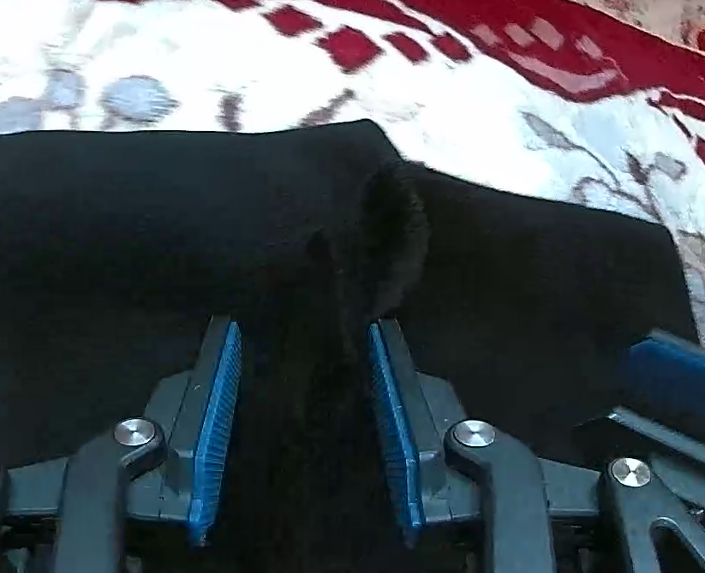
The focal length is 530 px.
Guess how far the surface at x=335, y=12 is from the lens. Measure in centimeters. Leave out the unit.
23.4
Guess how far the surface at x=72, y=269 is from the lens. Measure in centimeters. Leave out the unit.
12.2
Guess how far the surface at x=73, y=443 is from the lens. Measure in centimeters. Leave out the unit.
11.2
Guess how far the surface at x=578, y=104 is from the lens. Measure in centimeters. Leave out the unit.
26.7
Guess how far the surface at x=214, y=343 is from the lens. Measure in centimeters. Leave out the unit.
10.5
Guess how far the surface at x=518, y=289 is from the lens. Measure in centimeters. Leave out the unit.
16.3
